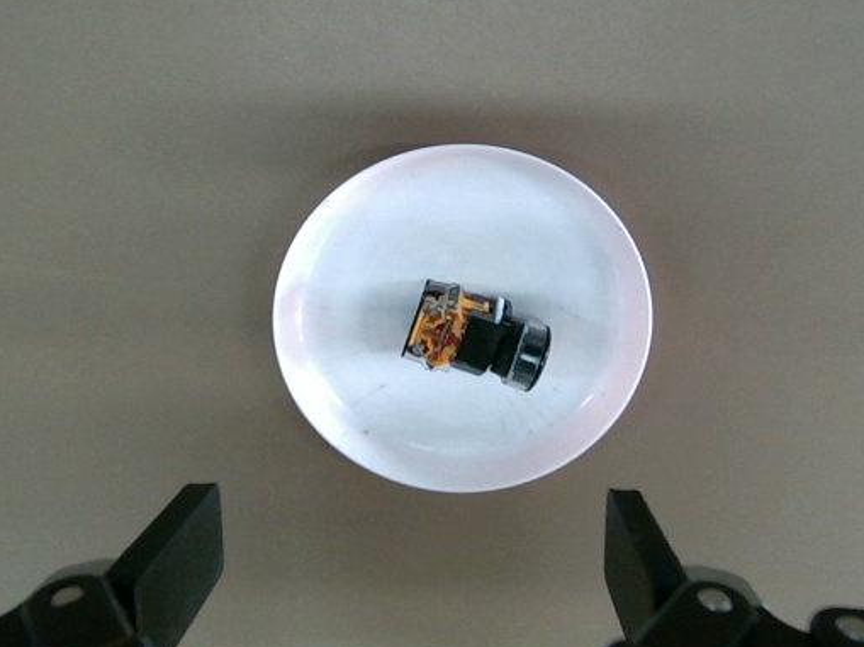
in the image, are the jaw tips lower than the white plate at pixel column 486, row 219 Yes
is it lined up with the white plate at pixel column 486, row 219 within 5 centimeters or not No
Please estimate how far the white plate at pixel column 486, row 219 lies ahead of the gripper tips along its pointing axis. About 6 inches
